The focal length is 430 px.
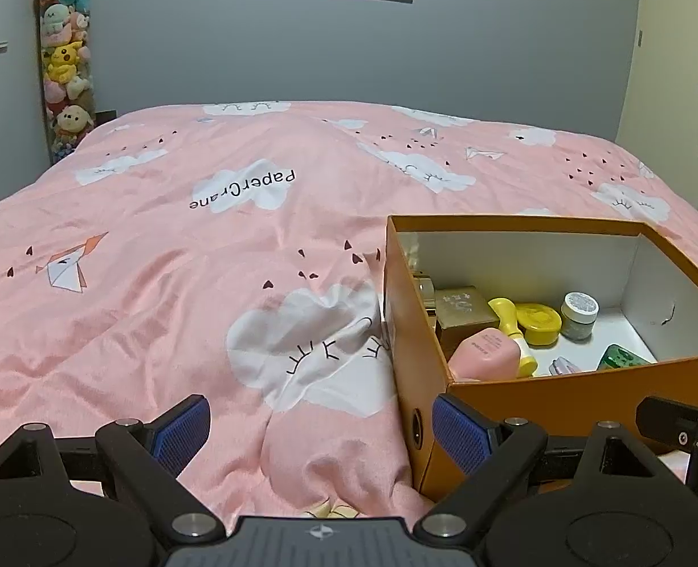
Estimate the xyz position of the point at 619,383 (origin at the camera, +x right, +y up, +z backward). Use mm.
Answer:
(152, -53, -197)

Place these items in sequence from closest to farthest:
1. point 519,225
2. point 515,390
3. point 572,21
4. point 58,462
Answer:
point 58,462 < point 515,390 < point 519,225 < point 572,21

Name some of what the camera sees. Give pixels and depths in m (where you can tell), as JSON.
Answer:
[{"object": "pink cloud-print duvet", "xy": [119, 290], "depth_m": 0.402}, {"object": "door", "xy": [689, 62]}]

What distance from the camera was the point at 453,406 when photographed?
127 mm

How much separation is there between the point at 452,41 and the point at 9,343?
7.303 feet

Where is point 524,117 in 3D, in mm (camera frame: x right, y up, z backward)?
(1004, 941, -2143)

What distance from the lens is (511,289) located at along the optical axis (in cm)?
41.7

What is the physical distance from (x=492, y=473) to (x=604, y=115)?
2834mm

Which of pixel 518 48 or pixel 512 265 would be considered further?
pixel 518 48

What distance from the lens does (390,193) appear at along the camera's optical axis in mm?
647

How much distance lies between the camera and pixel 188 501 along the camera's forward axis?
0.06 m

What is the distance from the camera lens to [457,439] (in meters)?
0.12

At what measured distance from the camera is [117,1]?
1520mm

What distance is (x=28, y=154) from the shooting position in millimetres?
1527

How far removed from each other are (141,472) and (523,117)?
251.9cm

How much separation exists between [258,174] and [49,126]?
1796 mm

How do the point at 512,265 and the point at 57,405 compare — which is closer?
the point at 57,405

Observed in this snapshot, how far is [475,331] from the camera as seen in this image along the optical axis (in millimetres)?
360
